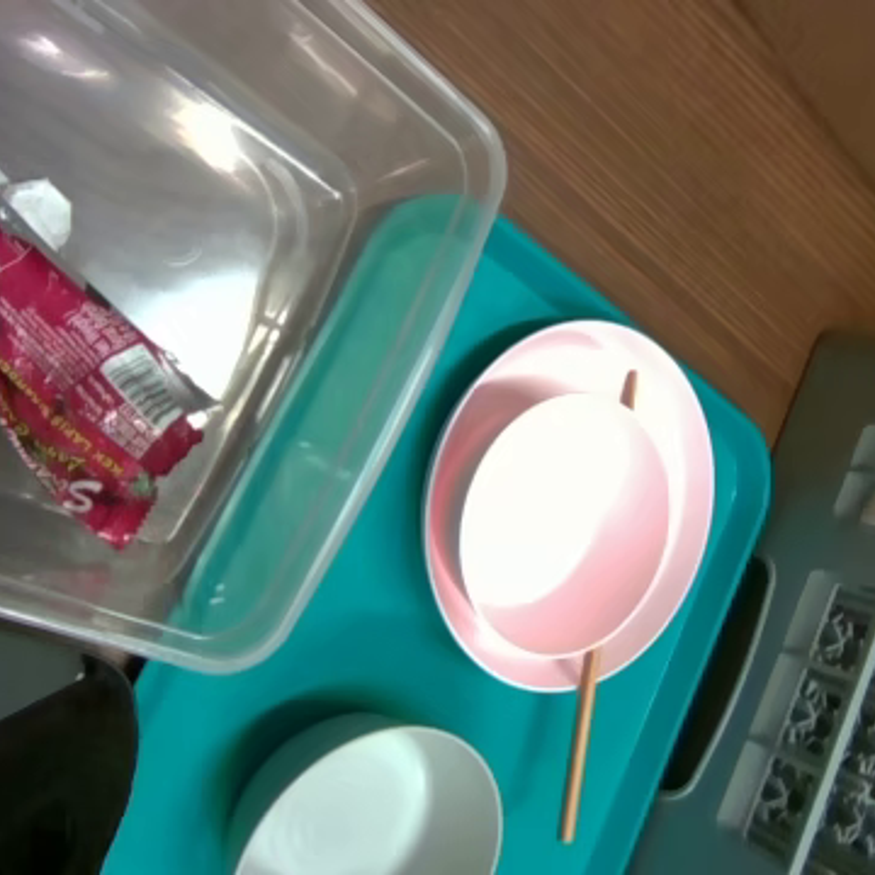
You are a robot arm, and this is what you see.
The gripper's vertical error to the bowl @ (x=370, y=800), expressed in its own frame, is 233 mm down.
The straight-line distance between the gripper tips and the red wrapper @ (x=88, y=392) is 227 mm.
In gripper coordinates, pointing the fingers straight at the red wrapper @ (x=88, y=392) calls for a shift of 144 mm left and 30 mm down.
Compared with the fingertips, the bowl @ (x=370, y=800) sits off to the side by 66 mm left.
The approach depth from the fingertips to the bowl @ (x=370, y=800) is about 179 mm.
